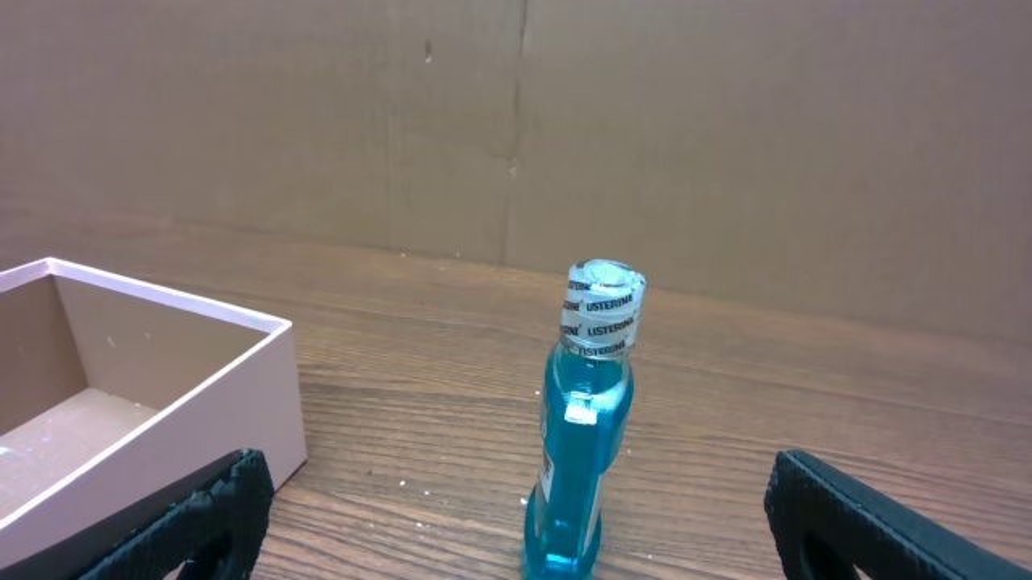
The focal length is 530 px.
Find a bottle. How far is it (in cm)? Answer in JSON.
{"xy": [589, 379], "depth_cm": 20.5}
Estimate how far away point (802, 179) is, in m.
0.533
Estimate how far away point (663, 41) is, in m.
0.502
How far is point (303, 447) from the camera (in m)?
0.325
